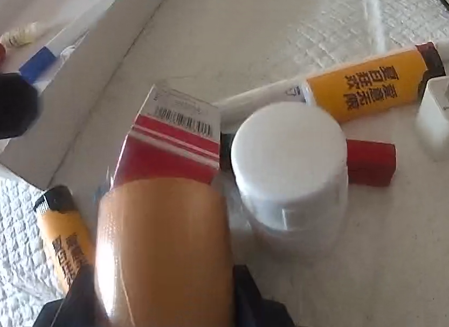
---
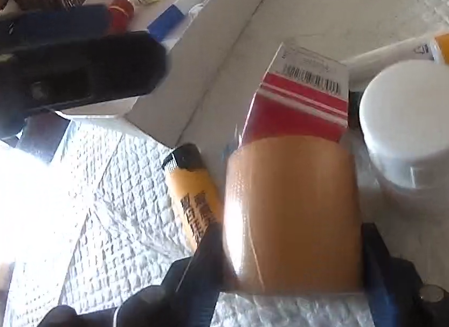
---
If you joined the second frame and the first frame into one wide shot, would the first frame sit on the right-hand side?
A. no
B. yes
B
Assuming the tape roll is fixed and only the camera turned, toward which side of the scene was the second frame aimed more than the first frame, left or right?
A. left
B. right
A
